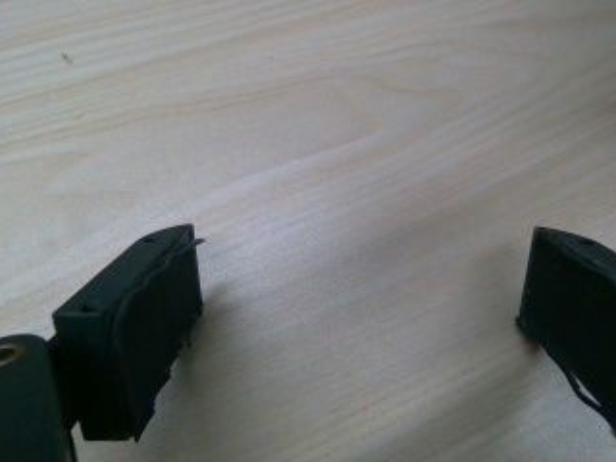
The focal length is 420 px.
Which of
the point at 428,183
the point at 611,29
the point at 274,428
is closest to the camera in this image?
the point at 274,428

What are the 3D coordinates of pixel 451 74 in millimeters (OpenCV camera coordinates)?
(50, -55, 143)

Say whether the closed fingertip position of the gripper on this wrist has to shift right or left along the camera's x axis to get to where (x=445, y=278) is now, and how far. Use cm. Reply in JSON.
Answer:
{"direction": "right", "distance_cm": 2.0}

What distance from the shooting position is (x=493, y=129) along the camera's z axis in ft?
0.43

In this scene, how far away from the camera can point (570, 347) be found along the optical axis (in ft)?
0.24

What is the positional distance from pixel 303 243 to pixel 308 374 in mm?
34

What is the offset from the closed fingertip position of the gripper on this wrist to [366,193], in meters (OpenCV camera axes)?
(0.002, -0.017, 0.008)

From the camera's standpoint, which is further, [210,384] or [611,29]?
[611,29]

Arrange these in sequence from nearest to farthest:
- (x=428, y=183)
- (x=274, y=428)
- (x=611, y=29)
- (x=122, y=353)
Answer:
(x=122, y=353), (x=274, y=428), (x=428, y=183), (x=611, y=29)

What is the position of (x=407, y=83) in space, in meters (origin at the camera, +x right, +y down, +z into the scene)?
(0.034, -0.050, 0.141)

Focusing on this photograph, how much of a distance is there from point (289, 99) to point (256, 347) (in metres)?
0.08

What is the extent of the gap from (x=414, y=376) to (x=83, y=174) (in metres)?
0.11

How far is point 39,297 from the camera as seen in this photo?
10.7cm

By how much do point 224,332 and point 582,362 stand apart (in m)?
0.07

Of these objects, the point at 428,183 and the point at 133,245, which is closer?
the point at 133,245

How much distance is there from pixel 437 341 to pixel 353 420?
0.03 metres

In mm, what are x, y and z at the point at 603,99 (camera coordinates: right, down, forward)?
(101, -45, 136)

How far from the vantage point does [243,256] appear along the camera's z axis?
0.365 ft

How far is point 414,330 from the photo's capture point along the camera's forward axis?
0.331 ft

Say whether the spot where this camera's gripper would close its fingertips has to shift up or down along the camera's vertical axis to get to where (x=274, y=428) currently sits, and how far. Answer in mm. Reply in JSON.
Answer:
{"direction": "down", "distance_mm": 37}

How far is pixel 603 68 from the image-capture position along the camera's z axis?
14.4cm

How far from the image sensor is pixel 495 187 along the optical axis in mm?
120

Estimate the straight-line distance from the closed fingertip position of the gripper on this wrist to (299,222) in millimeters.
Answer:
20

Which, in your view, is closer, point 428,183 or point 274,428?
point 274,428

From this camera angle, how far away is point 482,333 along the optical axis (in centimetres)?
10.0

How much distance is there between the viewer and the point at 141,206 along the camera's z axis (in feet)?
0.39
